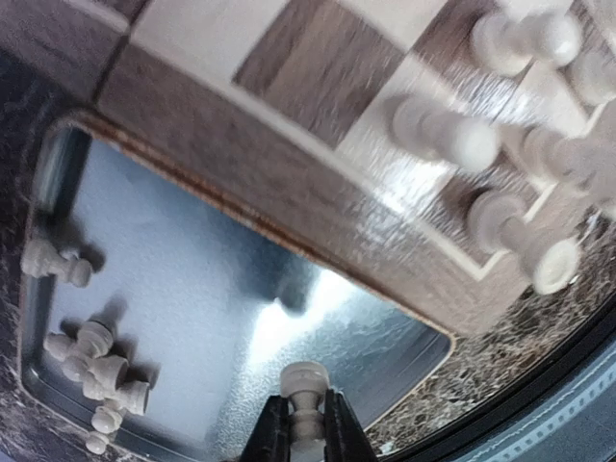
Not the pixel distance, the real one: how far is the surface at 98,369 from the grey metal tray located at 221,289? -> It comes to 71 millimetres.
How far back from the lens is the surface at 369,131? -> Roughly 75 millimetres.
How far does the camera sit from the grey metal tray located at 221,289? -> Close to 118 millimetres.
Please identify which of the surface at 431,202 and the surface at 98,369 is nearest the camera. -> The surface at 431,202 is closer to the camera.
What's the range from the camera to the surface at 160,142? -> The surface at 160,142 sits about 74 millimetres away.
Measured from the camera, is the surface at 485,66 farther than the surface at 570,385? Return a boolean. -> False
